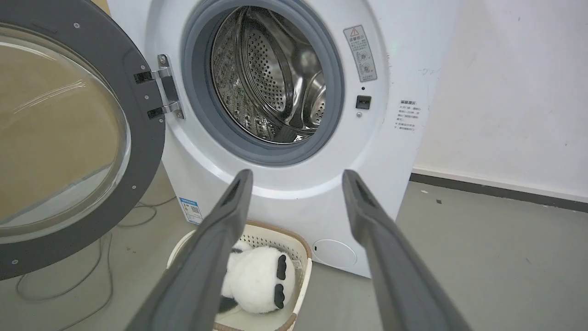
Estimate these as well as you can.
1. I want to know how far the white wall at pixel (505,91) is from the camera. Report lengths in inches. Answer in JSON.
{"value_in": 26.2}
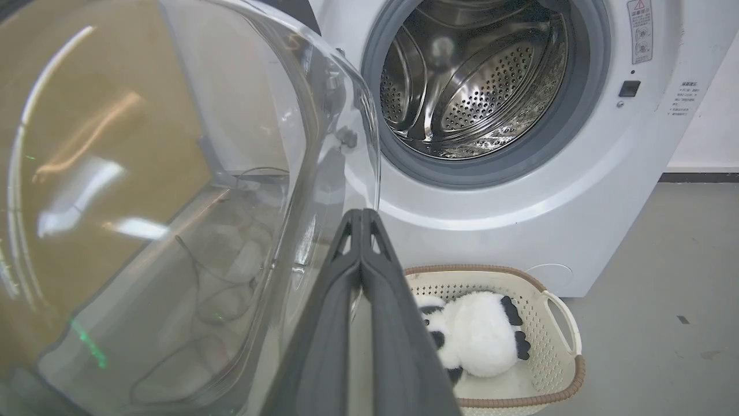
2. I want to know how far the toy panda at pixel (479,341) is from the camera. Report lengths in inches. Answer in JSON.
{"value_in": 18.7}
